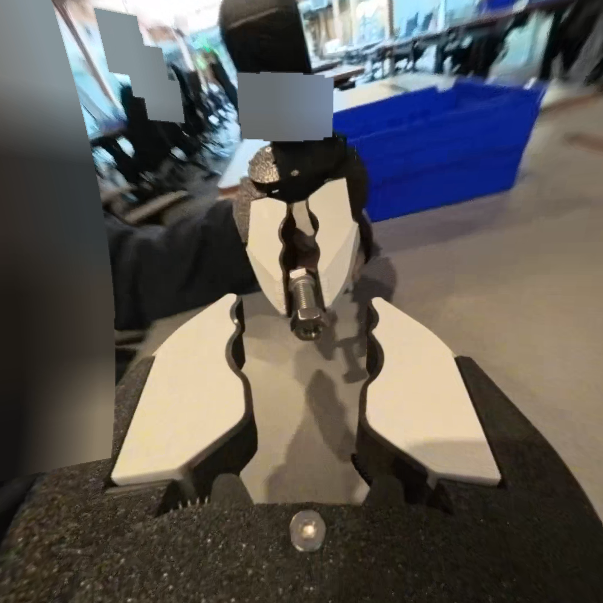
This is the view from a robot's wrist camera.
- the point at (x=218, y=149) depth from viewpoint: 202.8 inches.
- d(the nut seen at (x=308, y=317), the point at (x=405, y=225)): 10.9 inches.
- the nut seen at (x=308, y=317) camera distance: 5.7 inches.
